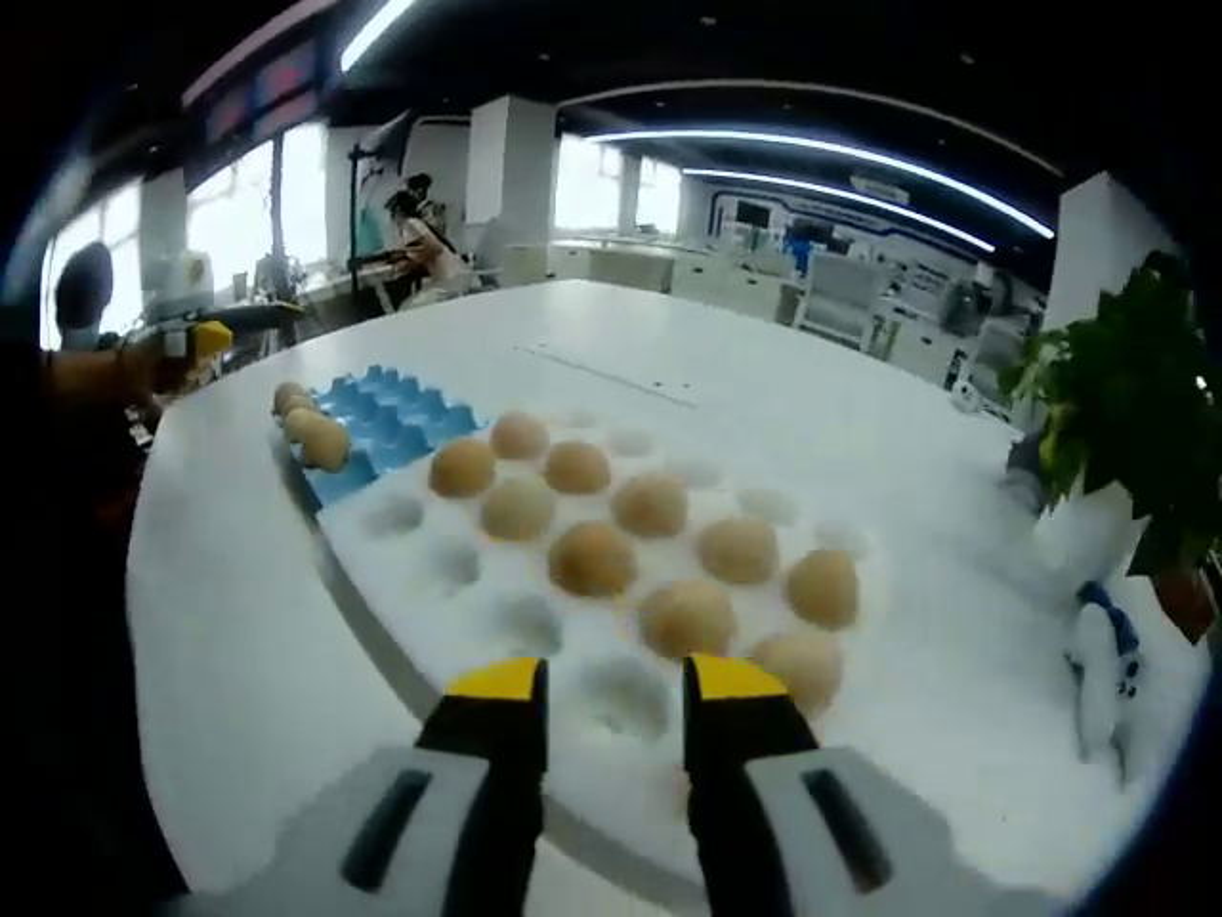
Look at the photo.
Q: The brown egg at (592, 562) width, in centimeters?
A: roughly 3.9 cm
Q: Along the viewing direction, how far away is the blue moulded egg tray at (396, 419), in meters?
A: The depth is 0.292 m.
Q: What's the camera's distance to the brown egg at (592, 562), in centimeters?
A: 17.0 cm.
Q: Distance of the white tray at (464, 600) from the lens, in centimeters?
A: Looks like 16.2 cm.
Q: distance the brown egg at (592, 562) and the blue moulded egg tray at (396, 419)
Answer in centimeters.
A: Close to 22.5 cm.
